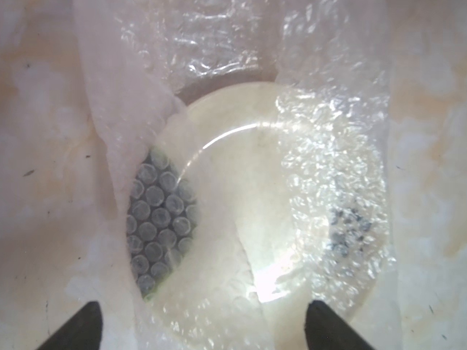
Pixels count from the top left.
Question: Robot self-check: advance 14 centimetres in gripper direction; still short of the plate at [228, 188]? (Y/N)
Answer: N

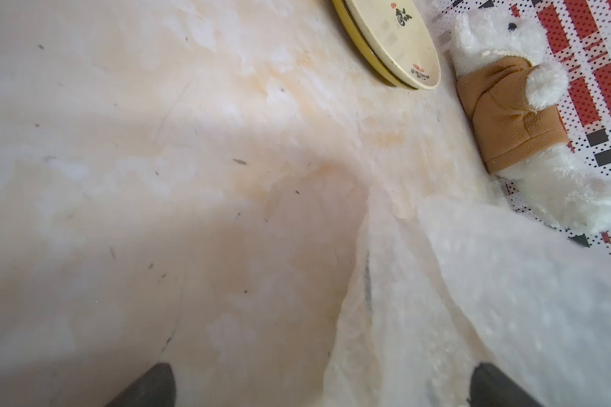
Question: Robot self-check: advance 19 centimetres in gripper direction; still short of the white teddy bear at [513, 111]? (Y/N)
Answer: Y

